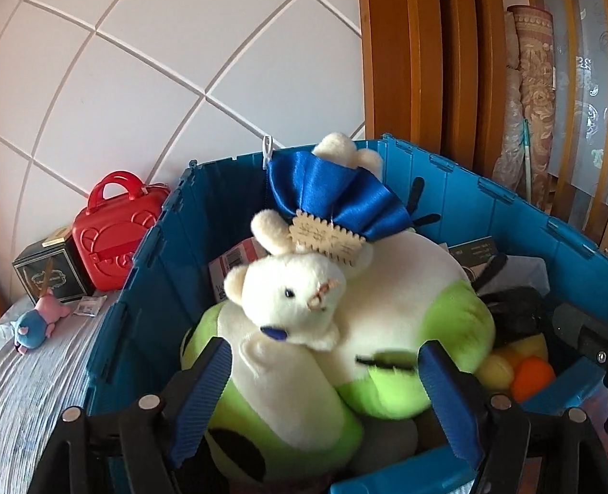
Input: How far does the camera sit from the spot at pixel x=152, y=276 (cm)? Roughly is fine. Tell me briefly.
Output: Around 22 cm.
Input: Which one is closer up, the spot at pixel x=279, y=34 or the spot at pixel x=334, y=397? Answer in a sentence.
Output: I'd say the spot at pixel x=334, y=397.
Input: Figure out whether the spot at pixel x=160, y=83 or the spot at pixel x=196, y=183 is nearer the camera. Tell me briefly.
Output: The spot at pixel x=196, y=183, it seems.
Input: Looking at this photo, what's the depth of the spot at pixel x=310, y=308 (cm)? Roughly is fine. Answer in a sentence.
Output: The depth is 13 cm.
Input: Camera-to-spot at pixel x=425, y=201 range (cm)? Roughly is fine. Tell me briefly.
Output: Estimated at 44 cm.
